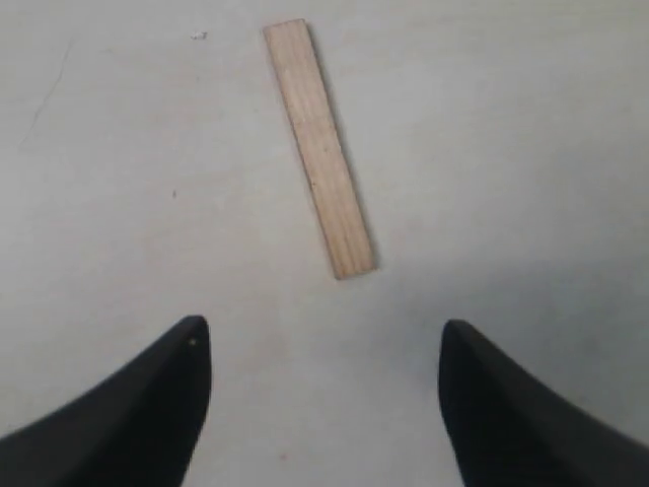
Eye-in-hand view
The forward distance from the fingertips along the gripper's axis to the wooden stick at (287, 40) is 13 cm.
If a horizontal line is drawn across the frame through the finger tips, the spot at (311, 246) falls above it.
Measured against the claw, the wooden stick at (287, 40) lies left.
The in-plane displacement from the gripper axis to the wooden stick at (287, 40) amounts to 2 cm left and 7 cm up.
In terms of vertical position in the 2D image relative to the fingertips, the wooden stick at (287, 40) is further up.
